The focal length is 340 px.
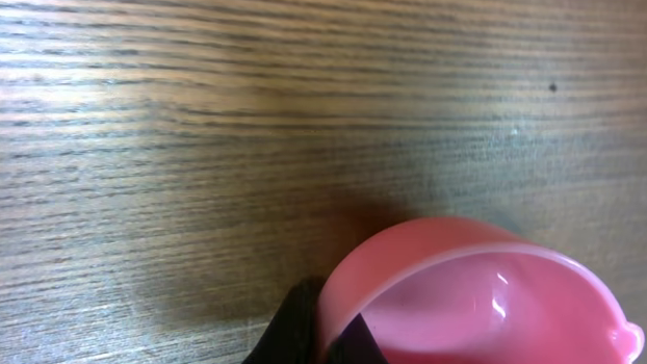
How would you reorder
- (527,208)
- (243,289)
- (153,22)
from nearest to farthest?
(153,22) → (243,289) → (527,208)

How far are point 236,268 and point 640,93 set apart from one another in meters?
0.15

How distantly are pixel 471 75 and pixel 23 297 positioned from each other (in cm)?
13.1

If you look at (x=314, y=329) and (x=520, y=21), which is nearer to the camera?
(x=314, y=329)

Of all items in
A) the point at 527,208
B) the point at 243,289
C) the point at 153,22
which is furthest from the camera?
the point at 527,208

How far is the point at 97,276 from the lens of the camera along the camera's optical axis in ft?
0.28

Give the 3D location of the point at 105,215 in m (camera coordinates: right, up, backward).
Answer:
(-0.053, -0.008, -0.081)

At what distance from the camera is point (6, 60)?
0.07 metres

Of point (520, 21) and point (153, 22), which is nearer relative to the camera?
point (153, 22)

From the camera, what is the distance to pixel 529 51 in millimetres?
101

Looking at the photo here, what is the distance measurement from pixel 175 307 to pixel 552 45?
0.14 meters

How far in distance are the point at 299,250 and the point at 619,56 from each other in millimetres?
121

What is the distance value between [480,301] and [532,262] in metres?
0.02

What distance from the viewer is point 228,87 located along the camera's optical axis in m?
0.08

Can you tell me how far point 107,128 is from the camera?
77mm

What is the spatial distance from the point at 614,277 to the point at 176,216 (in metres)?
0.17

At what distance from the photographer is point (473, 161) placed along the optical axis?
10.5 cm

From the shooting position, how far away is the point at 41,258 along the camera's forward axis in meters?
0.08

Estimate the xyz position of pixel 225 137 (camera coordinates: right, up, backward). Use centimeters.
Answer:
(-2.5, 1.1, -8.4)

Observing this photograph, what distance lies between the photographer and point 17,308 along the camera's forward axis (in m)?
0.08

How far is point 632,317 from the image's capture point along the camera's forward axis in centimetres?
14.6

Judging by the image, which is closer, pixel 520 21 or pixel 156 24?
pixel 156 24

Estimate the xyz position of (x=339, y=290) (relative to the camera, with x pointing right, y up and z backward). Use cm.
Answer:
(0.4, -2.5, -7.8)
